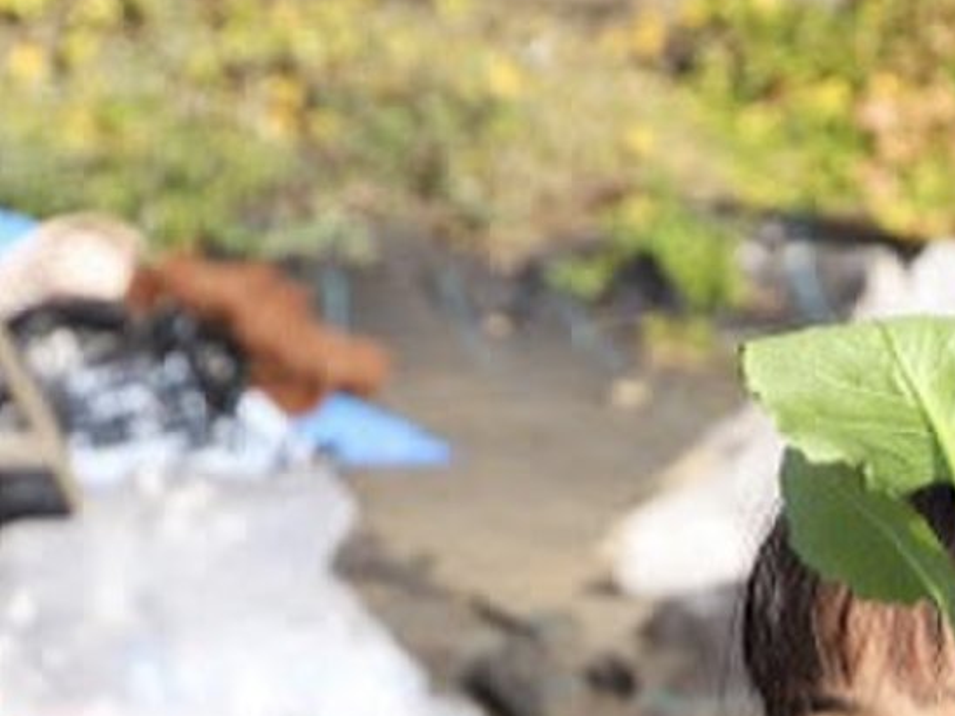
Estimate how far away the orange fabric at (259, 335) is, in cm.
898.1
